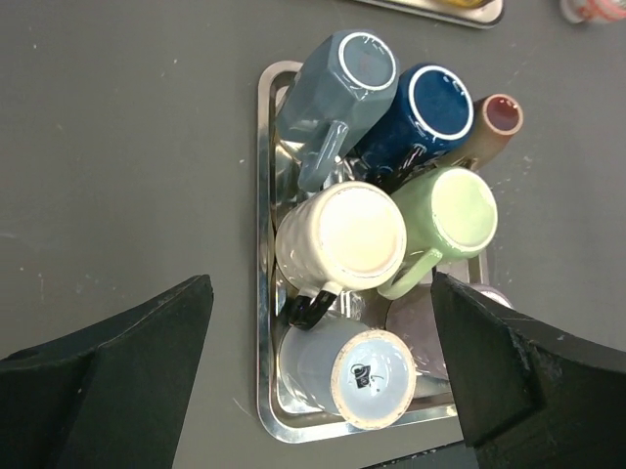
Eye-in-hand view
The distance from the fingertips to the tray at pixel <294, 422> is twenty-two centimetres.
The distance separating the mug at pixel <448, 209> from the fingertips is twenty centimetres.
